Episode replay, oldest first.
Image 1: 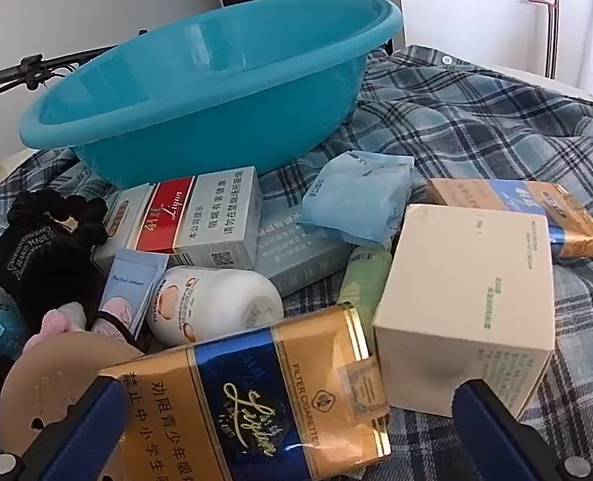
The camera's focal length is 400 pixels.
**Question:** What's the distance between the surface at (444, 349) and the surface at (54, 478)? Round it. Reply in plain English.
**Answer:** Between the surface at (444, 349) and the surface at (54, 478), the distance is 4 inches.

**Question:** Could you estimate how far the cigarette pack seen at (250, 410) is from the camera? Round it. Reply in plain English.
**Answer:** The cigarette pack seen at (250, 410) is at a depth of 4 inches.

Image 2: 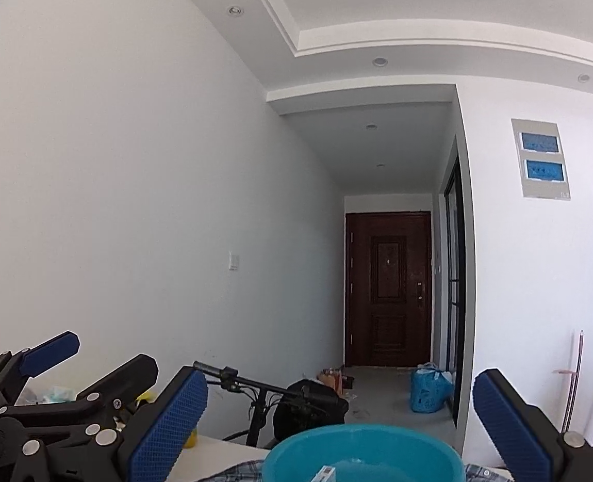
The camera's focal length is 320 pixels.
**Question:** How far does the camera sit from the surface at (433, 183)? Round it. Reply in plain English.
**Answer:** The surface at (433, 183) has a depth from the camera of 145 inches.

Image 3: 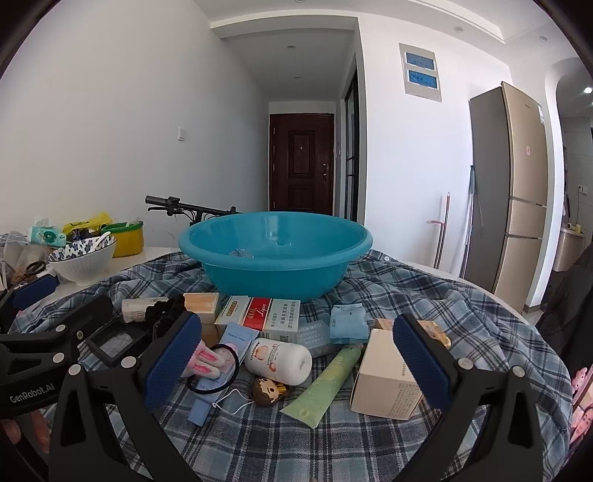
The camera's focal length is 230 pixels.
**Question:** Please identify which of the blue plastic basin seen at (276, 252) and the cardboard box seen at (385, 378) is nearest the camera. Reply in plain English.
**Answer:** Between the cardboard box seen at (385, 378) and the blue plastic basin seen at (276, 252), the nearer to the camera turns out to be the cardboard box.

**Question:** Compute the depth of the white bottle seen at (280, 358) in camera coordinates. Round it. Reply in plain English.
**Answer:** The white bottle seen at (280, 358) is at a depth of 7 inches.

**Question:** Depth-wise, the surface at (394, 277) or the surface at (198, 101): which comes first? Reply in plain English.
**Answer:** Of the surface at (394, 277) and the surface at (198, 101), the shallower in depth is the surface at (394, 277).

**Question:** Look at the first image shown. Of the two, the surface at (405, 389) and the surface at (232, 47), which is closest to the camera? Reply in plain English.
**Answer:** Checking the surface at (405, 389) against the surface at (232, 47), the one with less depth is the surface at (405, 389).

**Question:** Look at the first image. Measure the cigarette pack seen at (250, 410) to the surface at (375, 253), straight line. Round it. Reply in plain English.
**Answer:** The segment joining the cigarette pack seen at (250, 410) and the surface at (375, 253) has a length of 4 inches.

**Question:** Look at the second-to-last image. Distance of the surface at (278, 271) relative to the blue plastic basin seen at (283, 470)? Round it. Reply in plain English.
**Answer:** The Euclidean distance from the blue plastic basin seen at (283, 470) to the surface at (278, 271) measures 70 inches.

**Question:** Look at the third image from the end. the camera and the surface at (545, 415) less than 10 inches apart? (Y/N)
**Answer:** Y.

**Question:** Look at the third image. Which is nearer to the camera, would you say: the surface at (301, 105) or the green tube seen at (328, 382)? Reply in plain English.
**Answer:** Measured from the camera, the closer of the surface at (301, 105) and the green tube seen at (328, 382) is the green tube seen at (328, 382).

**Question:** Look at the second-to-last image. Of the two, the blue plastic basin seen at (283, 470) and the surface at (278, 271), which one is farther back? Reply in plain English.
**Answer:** Between the blue plastic basin seen at (283, 470) and the surface at (278, 271), the one lying at greater depth is the surface at (278, 271).

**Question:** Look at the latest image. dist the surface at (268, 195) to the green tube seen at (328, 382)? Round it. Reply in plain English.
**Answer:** The direct distance between the surface at (268, 195) and the green tube seen at (328, 382) works out to 168 inches.

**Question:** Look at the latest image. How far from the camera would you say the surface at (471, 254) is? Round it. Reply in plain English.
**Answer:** The surface at (471, 254) lies at roughly 57 inches from the camera.

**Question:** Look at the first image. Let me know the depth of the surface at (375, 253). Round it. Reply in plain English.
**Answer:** The distance between the lens and the surface at (375, 253) is 7 inches.

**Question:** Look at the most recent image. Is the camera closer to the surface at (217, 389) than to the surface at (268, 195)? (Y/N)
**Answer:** Y.

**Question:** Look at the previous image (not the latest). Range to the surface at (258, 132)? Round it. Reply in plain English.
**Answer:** The surface at (258, 132) sits 77 inches from the camera.

